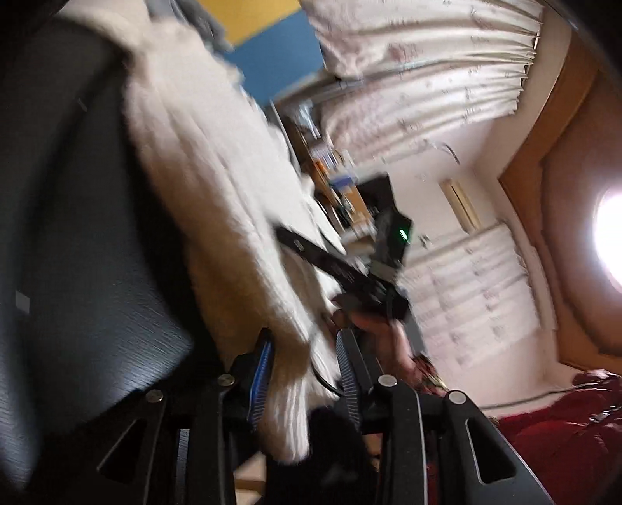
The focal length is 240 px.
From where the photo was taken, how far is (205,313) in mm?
117

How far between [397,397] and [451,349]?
3.49 m

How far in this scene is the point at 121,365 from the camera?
0.197 feet

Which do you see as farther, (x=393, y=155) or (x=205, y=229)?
(x=393, y=155)

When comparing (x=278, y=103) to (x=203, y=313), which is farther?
(x=278, y=103)

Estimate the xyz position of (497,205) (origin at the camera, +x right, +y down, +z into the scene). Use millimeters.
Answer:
(2827, -977, 2598)

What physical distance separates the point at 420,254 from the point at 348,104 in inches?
93.84

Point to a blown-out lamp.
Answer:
[612, 241]

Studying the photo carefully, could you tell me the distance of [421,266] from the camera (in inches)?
116.93

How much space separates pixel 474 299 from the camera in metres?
2.71

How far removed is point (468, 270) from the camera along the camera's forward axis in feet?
9.06

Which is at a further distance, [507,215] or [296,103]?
[507,215]

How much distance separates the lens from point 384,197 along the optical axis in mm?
2660

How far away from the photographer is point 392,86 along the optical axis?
1.07m

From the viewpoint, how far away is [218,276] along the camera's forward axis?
0.12 m

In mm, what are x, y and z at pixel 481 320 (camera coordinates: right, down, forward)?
(2446, 686, 2652)

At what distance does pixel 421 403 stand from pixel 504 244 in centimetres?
383.1
